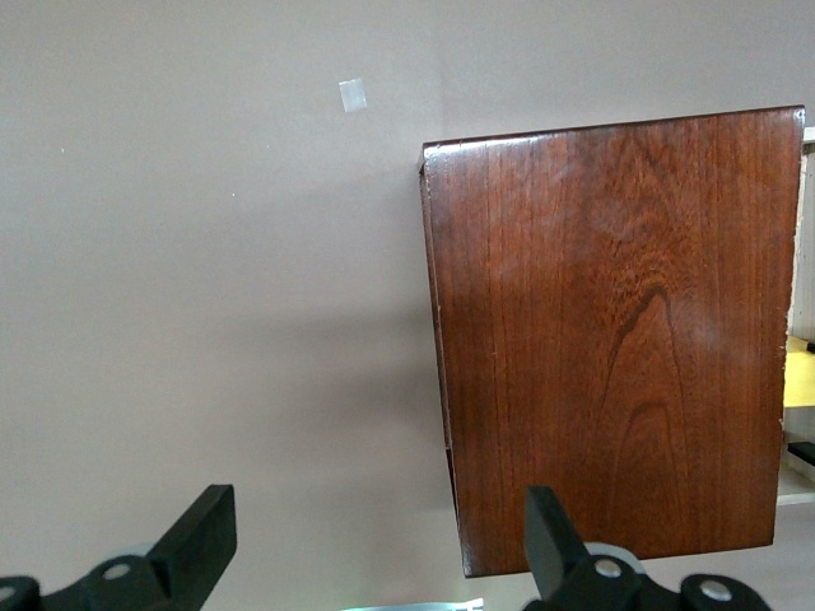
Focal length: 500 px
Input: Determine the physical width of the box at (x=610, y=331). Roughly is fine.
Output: 26 cm
